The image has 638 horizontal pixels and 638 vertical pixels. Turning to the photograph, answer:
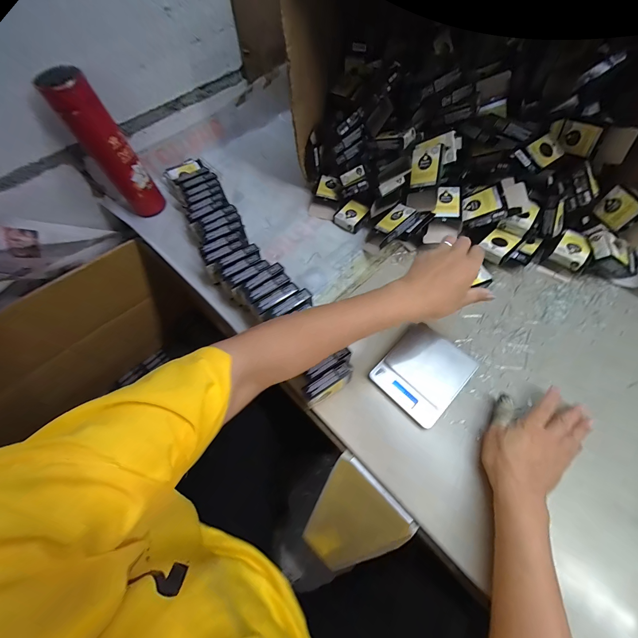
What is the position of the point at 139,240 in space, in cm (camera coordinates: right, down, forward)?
(-37.2, -16.3, 57.2)

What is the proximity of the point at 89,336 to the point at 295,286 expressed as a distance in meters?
0.53

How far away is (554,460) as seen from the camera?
321mm

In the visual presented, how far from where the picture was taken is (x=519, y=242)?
1.558 feet

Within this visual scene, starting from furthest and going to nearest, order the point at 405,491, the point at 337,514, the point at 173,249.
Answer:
the point at 173,249 → the point at 337,514 → the point at 405,491

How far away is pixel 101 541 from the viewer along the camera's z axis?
167 mm

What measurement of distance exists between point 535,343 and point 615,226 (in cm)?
24.7

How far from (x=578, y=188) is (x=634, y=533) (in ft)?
1.64

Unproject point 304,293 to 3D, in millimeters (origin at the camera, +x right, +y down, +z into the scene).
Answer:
(-22, -39, 415)

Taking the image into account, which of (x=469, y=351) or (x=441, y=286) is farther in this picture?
(x=469, y=351)

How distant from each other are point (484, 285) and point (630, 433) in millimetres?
266

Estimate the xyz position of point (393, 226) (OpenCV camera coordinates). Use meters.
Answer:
(0.129, -0.159, 0.475)

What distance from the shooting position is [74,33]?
0.40 m

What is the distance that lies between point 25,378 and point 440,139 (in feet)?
3.03

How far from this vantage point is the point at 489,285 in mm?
480

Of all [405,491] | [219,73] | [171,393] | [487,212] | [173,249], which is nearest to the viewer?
[171,393]

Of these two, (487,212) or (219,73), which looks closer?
(487,212)

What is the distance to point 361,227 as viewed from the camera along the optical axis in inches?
21.56

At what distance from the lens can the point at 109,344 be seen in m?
0.67

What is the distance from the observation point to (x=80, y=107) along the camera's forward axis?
412mm

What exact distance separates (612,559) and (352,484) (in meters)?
0.30

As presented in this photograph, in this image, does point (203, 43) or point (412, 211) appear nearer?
point (412, 211)

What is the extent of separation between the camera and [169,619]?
0.20 m
